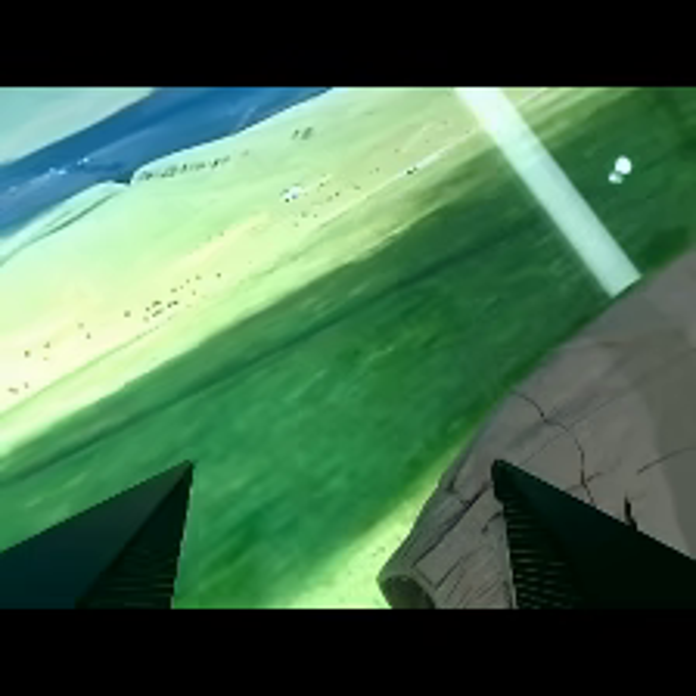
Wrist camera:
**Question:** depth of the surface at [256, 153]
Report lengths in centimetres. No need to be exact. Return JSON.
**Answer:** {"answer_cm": 35}

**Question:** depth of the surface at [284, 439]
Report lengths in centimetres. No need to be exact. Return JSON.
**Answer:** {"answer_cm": 32}

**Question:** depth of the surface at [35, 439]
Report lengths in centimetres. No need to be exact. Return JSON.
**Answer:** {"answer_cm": 30}

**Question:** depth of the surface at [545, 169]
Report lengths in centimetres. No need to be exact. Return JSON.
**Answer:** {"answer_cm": 39}

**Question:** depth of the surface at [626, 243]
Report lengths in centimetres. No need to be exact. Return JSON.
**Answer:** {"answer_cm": 39}

